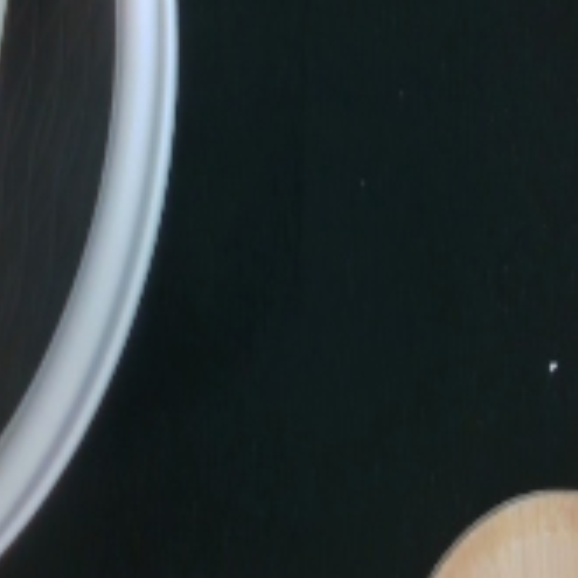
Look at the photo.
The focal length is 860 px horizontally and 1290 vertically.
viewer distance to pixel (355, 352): 315 mm
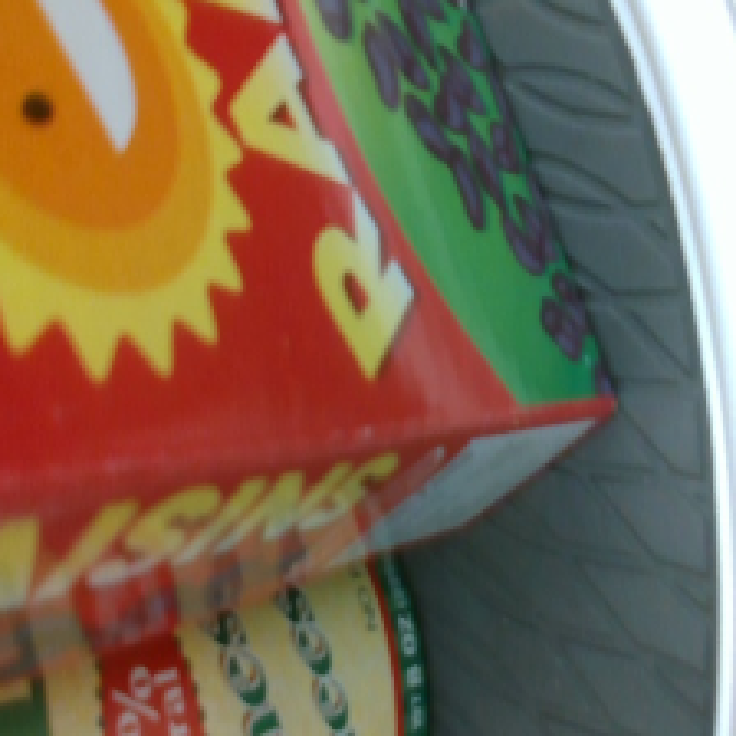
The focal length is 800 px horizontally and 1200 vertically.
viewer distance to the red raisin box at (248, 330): 75 mm
